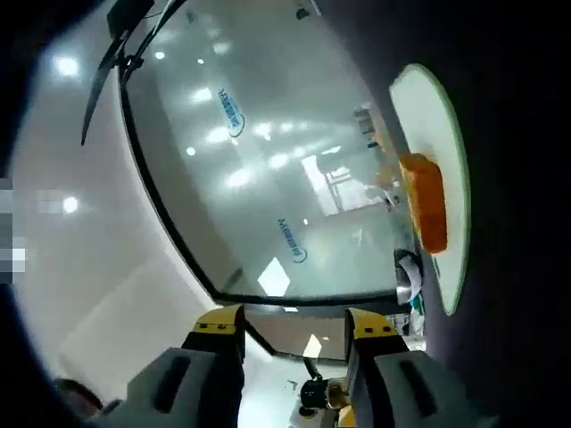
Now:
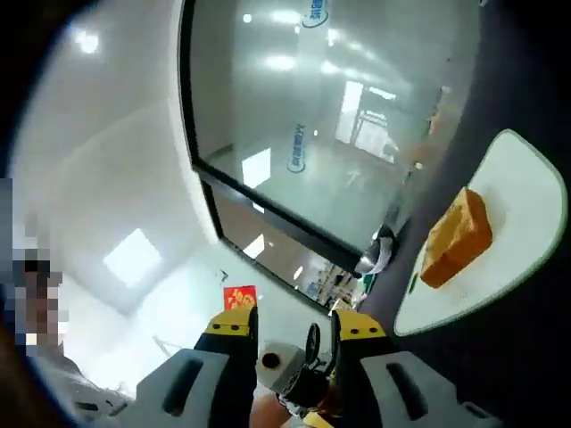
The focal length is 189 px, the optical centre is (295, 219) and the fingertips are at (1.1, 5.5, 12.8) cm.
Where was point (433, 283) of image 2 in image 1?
[438, 247]
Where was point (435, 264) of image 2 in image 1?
[422, 232]
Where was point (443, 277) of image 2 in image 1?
[441, 234]
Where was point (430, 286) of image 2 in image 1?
[440, 251]
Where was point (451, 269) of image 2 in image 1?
[439, 222]
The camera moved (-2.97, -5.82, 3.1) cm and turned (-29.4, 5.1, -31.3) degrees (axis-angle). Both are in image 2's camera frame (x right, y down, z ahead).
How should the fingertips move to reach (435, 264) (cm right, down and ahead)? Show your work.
In image 1: (422, 232)
Lens distortion: significant, but it mostly cancels in the depth
Without the rotation = (422, 232) rotated by (29.4, -5.1, 31.3) degrees = (402, 197)
Shift in y = 197 - 264 = -67 px
Pixels from centre = 197 - 219 = -22 px
Depth = (focal length * move down - pixels from centre * move ahead) / shift = (189 * (-5.82) - (-22) * 3.1) / (-67) = (-1099.98 - (-68.2)) / (-67) = -1031.78 / (-67) = 15.4 cm
Right of the camera ≈ 14.6 cm
Down from the camera ≈ 4.7 cm
From the fingertips = (right, down, depth) - fingertips = (14.6, 4.7, 15.4) - (1.1, 5.5, 12.8) = (13.5, -0.8, 2.6) cm
Between the fingers? no
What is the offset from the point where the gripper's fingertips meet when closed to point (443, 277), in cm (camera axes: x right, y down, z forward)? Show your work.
In image 1: (441, 234)
Lens distortion: significant, but it mostly cancels in the depth
Without the rotation = (441, 234) rotated by (29.4, -5.1, 31.3) degrees = (413, 208)
Shift in y = 208 - 277 = -69 px
Pixels from centre = 208 - 219 = -11 px
Depth = (focal length * move down - pixels from centre * move ahead) / shift = (189 * (-5.82) - (-11) * 3.1) / (-69) = (-1099.98 - (-34.1)) / (-69) = -1065.88 / (-69) = 15.4 cm
Right of the camera ≈ 16.3 cm
Down from the camera ≈ 6.5 cm
From the fingertips = (right, down, depth) - fingertips = (16.3, 6.5, 15.4) - (1.1, 5.5, 12.8) = (15.2, 1.0, 2.6) cm
Between the fingers? no
